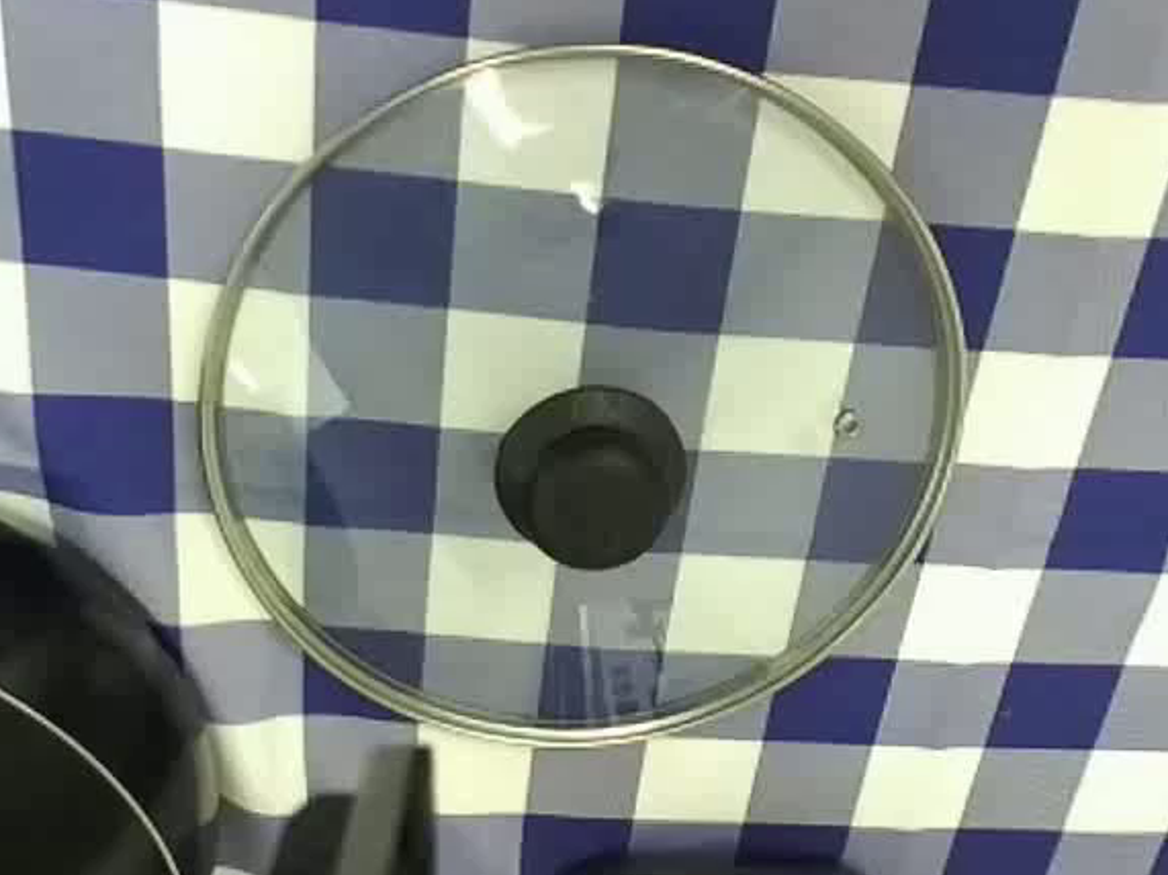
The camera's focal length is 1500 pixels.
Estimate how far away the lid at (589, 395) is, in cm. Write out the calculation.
Real size ~ 24.7 cm
Edges: (201, 395), (962, 395)
Size in pixels = 962 - 201 = 761 px
Distance from the camera = focal length * real size / size in pixels = 1500 * 24.7 / 761 = 48.7 cm
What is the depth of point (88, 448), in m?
0.49
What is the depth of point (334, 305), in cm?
46.8
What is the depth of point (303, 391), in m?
0.48
